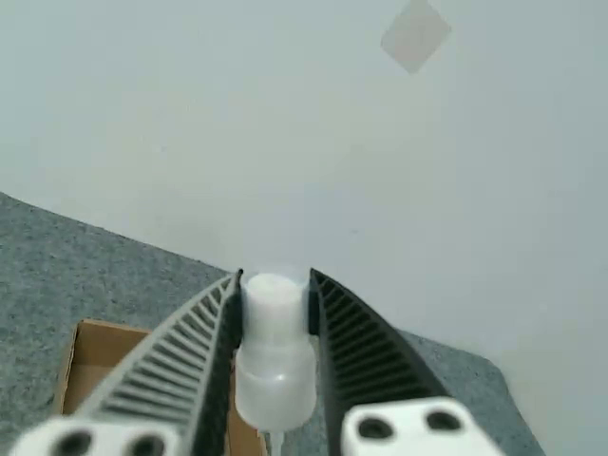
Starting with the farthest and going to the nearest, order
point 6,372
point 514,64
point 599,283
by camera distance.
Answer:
point 599,283, point 514,64, point 6,372

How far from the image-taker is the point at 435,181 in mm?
552

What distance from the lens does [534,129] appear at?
53.0 centimetres

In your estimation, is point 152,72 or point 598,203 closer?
point 152,72

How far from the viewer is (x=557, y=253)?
2.119ft

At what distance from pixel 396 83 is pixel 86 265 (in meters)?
0.40

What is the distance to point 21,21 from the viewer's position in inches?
15.68

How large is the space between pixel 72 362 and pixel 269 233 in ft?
0.88

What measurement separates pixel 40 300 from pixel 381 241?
16.04 inches

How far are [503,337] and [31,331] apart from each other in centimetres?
69.9

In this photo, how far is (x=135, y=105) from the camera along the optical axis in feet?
1.49

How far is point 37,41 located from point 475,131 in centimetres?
47.9

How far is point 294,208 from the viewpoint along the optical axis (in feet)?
1.80

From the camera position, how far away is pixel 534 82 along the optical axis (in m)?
0.50

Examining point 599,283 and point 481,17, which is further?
point 599,283

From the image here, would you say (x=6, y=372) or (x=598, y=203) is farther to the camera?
(x=598, y=203)

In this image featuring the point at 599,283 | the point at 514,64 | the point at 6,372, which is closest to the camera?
the point at 6,372

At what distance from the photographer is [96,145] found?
0.48 meters

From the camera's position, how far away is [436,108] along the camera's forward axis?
49.8 centimetres

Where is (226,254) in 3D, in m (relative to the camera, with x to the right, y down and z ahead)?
(-0.104, 0.026, 0.573)

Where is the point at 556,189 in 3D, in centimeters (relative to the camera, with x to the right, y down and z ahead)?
(34.1, -6.1, 58.2)

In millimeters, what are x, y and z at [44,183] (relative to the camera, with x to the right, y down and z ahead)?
(-297, -58, 491)

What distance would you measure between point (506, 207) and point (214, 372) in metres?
0.58
